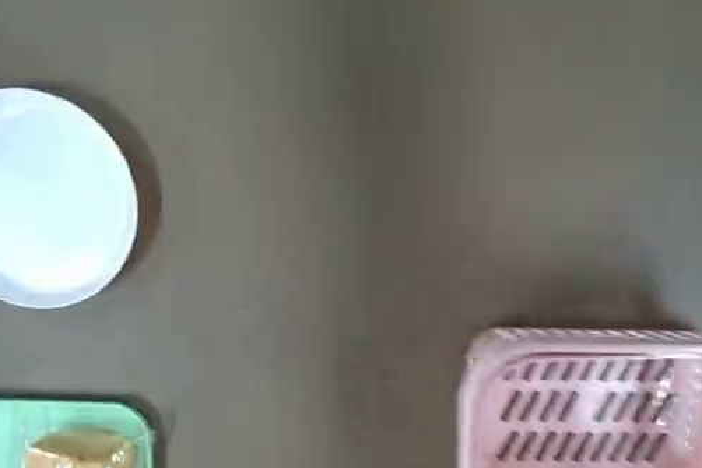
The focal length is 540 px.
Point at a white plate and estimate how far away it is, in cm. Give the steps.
Location: (41, 190)
Endpoints: (42, 92), (42, 308)
Apparent size = 308 − 92 = 216 px
True size ≈ 18.3 cm
Depth = focal length × true size ÷ apparent size = 540 × 18.3 ÷ 216 = 45.8 cm
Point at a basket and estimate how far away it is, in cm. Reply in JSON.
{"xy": [678, 451], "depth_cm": 51.7}
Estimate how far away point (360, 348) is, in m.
0.501
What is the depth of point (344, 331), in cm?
49.8
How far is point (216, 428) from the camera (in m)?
0.518
